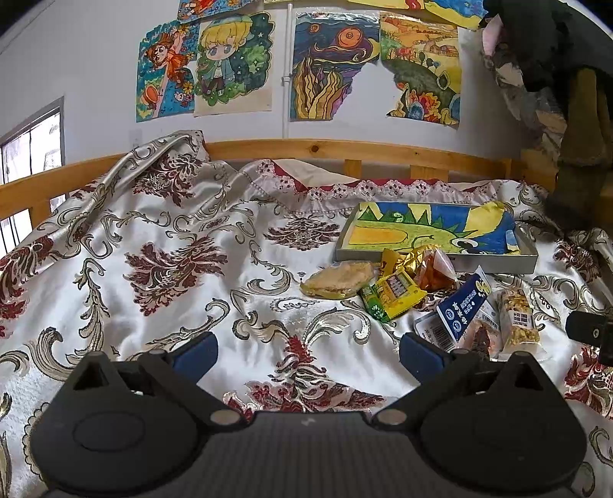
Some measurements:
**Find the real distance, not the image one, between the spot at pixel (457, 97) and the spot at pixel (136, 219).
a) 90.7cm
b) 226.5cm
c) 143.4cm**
a

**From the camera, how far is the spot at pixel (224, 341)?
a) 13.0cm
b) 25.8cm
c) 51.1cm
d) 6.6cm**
b

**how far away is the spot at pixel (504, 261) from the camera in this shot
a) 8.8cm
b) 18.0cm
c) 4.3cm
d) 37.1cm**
d

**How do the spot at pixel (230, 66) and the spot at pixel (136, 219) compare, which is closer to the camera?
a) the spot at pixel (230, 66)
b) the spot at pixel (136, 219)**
b

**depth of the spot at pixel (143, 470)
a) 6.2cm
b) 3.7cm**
b

